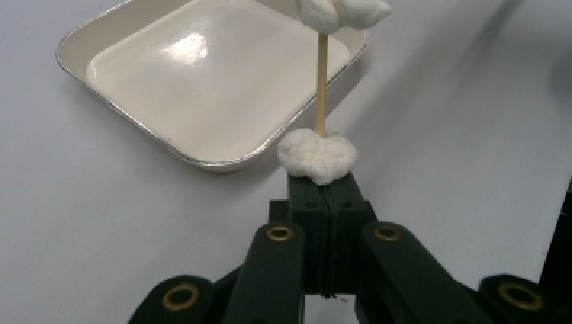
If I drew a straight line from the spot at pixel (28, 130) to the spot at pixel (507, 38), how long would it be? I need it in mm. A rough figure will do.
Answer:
They're about 323 mm apart.
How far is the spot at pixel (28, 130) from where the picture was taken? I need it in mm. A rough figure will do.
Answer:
The spot at pixel (28, 130) sits about 172 mm away.
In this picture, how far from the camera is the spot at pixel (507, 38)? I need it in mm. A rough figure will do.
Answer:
235 mm or so.
